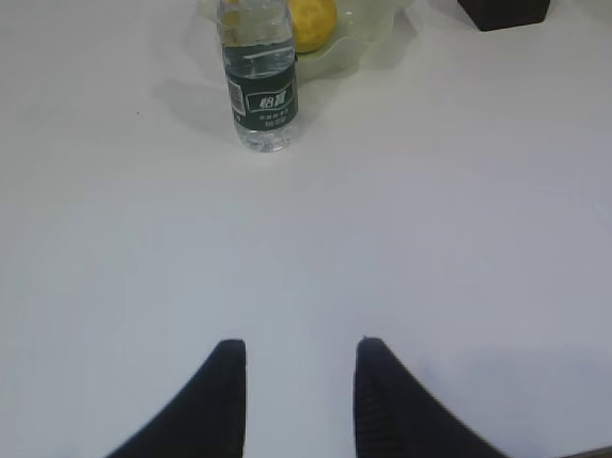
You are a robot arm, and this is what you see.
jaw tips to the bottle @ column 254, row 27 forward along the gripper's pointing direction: 12.5 inches.
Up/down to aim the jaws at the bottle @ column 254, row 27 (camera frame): Up.
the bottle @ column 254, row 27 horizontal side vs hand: Left.
